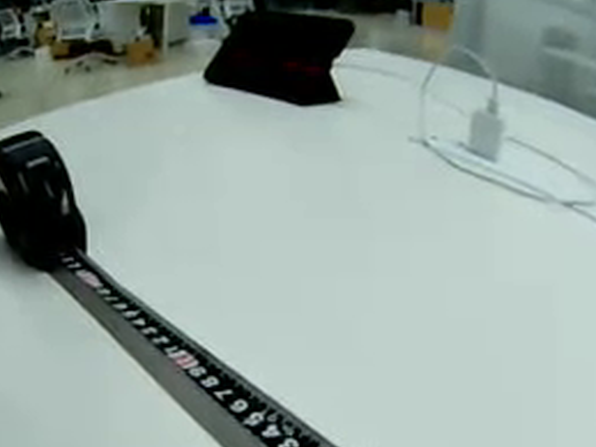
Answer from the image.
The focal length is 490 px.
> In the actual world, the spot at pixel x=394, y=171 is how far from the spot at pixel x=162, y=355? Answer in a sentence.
In the real scene, the spot at pixel x=394, y=171 and the spot at pixel x=162, y=355 are separated by 12.6 in, point to point.
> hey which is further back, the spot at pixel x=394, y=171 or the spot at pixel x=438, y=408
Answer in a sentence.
Of the pair the spot at pixel x=394, y=171 and the spot at pixel x=438, y=408, the one farther out is the spot at pixel x=394, y=171.
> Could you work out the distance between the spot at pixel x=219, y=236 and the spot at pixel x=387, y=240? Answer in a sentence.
Taking depth into account, the spot at pixel x=219, y=236 and the spot at pixel x=387, y=240 are 4.8 in apart.
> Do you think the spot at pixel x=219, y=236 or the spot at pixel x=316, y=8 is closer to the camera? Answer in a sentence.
Of the spot at pixel x=219, y=236 and the spot at pixel x=316, y=8, the shallower in depth is the spot at pixel x=219, y=236.
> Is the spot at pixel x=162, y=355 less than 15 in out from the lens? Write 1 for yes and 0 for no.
1
